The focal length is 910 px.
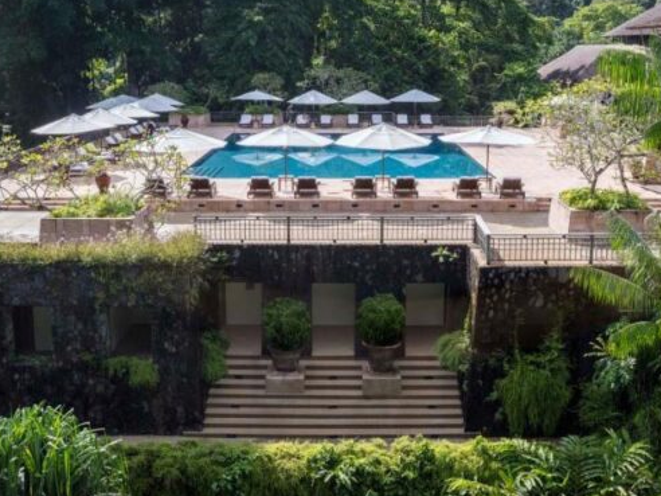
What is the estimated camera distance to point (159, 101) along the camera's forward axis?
3851 cm

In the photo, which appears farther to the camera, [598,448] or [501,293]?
[501,293]

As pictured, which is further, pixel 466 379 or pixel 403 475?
pixel 466 379

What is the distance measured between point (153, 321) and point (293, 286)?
336 centimetres

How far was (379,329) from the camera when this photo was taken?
19.4 metres

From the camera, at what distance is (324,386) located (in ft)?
64.8

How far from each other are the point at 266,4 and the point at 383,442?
32.4 meters

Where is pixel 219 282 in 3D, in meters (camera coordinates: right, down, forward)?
(-2.49, 0.77, 20.64)

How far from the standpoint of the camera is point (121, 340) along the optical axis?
66.9ft

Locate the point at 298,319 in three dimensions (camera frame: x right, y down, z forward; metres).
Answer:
(-0.67, 1.50, 19.59)

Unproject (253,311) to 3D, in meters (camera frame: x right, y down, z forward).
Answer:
(-1.83, 1.48, 21.85)

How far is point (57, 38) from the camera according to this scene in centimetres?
4277

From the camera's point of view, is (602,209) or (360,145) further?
(360,145)

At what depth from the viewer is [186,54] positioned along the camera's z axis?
48063 millimetres

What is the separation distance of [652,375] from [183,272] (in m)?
9.24

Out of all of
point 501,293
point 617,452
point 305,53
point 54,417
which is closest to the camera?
point 54,417

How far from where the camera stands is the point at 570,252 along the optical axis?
1873 centimetres

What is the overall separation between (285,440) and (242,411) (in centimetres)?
124

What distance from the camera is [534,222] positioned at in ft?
76.0

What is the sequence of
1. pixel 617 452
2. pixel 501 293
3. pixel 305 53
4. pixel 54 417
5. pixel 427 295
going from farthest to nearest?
1. pixel 305 53
2. pixel 427 295
3. pixel 501 293
4. pixel 617 452
5. pixel 54 417

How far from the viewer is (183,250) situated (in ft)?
60.3

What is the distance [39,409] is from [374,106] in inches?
1275

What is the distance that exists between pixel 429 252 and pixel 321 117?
21.8 metres
